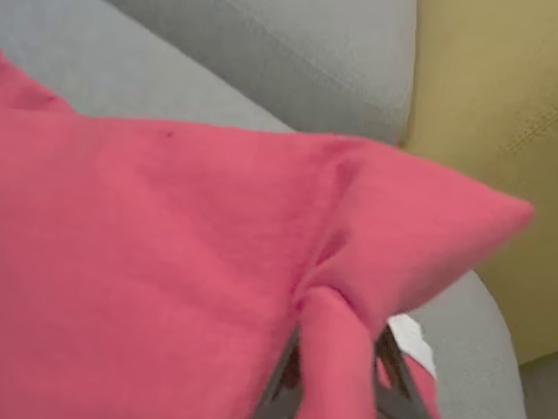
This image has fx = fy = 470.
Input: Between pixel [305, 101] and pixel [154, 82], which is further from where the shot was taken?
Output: Pixel [305, 101]
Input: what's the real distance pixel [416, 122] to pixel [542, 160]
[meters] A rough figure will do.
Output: 0.19 meters
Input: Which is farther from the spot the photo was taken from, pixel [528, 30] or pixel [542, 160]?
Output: Pixel [528, 30]
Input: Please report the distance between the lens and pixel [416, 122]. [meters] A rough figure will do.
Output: 0.56 meters
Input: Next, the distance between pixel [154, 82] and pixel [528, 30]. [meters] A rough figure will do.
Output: 0.36 meters
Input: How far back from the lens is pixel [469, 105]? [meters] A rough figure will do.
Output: 0.47 meters
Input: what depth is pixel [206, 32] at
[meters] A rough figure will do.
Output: 0.45 meters
